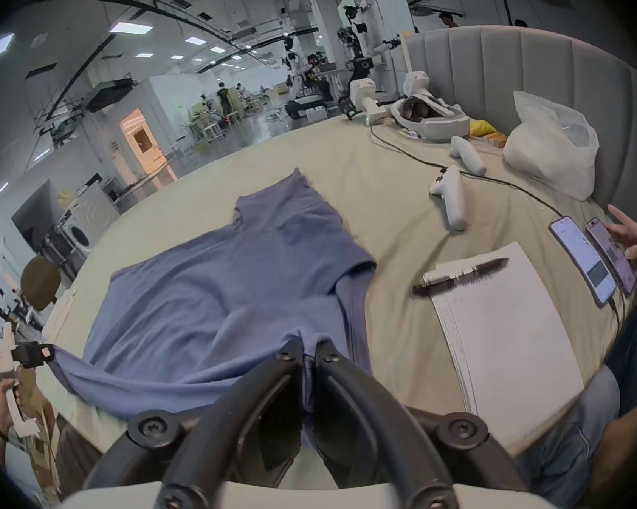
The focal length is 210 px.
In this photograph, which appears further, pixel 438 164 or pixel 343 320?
pixel 438 164

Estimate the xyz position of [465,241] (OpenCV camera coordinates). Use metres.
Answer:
(0.207, -0.017, 0.256)

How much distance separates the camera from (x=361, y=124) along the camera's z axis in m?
0.714

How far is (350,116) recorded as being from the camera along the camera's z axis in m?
0.782

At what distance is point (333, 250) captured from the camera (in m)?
0.292

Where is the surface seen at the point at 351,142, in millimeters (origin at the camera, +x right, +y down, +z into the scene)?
(102, -342, 594)

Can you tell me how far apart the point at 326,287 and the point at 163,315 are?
0.938 ft

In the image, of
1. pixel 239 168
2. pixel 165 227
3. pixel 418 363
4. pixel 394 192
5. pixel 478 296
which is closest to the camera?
pixel 418 363

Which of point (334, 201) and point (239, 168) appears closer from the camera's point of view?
point (334, 201)

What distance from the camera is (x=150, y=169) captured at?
16.510 ft

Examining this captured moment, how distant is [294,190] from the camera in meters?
0.444

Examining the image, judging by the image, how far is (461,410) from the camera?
13.3 cm

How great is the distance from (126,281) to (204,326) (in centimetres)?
36.6

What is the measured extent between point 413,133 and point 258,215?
0.497 m

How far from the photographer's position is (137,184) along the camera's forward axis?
4.684 metres

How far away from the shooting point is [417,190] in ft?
1.165

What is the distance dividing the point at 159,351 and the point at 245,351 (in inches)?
6.40

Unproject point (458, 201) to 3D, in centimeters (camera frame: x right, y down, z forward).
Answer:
(21.4, -7.9, 27.7)

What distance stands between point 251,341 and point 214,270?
165 mm

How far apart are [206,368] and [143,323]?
20.1cm

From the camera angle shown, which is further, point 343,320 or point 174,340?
point 174,340

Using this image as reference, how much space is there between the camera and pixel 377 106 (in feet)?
2.132

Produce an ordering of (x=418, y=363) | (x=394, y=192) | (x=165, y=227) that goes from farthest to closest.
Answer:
(x=165, y=227) > (x=394, y=192) > (x=418, y=363)
